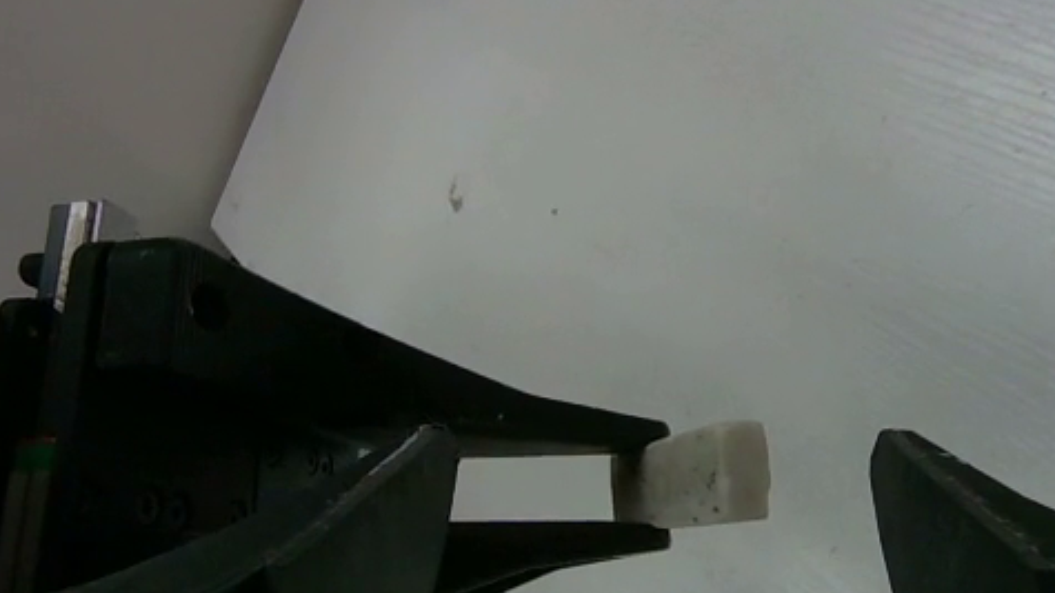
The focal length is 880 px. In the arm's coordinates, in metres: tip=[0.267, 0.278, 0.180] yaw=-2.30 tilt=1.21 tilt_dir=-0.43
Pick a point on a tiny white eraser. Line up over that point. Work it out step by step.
Tiny white eraser: pixel (702, 474)
Where the gripper would land: (997, 496)
Offset right in the image ≈ -0.016 m
Offset up in the image ≈ -0.001 m
Image right, in the arm's axes = (cos(yaw), sin(yaw)) = (cos(-2.30), sin(-2.30)) = (-0.666, -0.746)
Image up, in the arm's axes = (-sin(yaw), cos(yaw)) = (0.746, -0.666)
Move = offset right * image right + offset up * image up = -0.016 * (-0.666, -0.746) + (-0.001) * (0.746, -0.666) = (0.010, 0.013) m
Target = tip + move = (0.267, 0.278) + (0.010, 0.013) = (0.277, 0.291) m
Distance to move = sqrt(0.010^2 + 0.013^2) = 0.016 m
Lined up before moving (within 0.02 m)? 0.016 < 0.02, so yes
